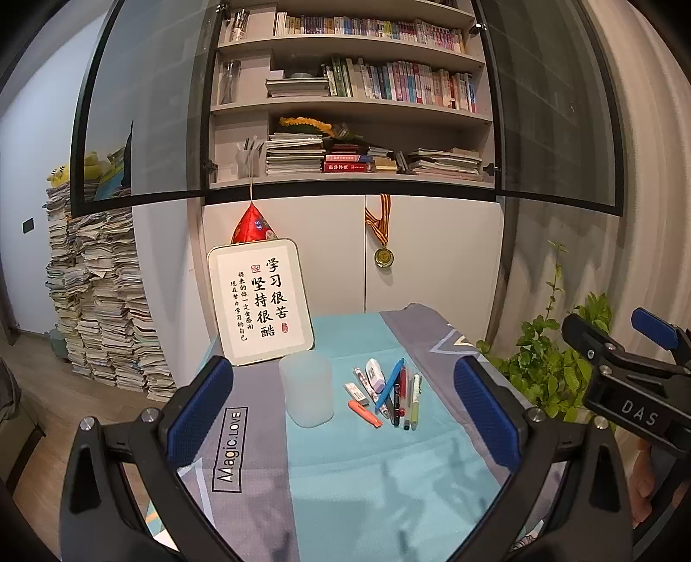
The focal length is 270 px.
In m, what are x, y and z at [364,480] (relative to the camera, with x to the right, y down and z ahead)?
(0.022, 0.242, 0.256)

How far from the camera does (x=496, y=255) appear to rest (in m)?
0.899

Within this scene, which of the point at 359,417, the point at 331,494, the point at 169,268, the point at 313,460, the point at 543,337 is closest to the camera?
the point at 331,494

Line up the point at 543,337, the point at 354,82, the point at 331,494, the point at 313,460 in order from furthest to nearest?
1. the point at 354,82
2. the point at 543,337
3. the point at 313,460
4. the point at 331,494

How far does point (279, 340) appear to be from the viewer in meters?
0.514

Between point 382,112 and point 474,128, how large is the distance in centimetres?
40.3

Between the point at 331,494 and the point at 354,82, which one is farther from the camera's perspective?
the point at 354,82

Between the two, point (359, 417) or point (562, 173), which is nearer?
point (359, 417)

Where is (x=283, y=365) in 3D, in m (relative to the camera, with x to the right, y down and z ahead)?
(-0.088, 0.115, 0.348)

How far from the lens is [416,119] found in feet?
2.864

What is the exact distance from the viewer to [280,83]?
0.647m

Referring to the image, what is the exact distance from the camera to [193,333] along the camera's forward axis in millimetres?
787

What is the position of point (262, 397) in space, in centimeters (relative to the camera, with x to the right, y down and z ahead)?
(-14.1, 19.4, 40.1)

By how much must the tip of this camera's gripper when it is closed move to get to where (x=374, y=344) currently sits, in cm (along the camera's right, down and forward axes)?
(5.9, 9.9, 43.1)

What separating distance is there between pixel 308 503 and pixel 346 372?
0.267 metres

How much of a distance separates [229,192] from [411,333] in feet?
2.204

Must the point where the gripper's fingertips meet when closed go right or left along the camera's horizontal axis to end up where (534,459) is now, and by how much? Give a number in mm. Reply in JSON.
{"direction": "right", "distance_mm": 51}

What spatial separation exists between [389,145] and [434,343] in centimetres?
82.2

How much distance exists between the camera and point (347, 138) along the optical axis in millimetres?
860

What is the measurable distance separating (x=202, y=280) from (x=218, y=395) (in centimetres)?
79.7

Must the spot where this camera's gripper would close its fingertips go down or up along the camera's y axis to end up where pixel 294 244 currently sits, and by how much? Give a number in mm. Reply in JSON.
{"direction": "up", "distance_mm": 114}

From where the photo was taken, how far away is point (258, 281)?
514 mm

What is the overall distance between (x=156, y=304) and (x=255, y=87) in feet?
2.691

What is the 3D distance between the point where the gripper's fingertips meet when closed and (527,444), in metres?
0.095

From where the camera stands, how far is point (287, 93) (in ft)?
2.267

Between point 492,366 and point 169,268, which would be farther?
point 169,268

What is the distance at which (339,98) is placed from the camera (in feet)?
2.287
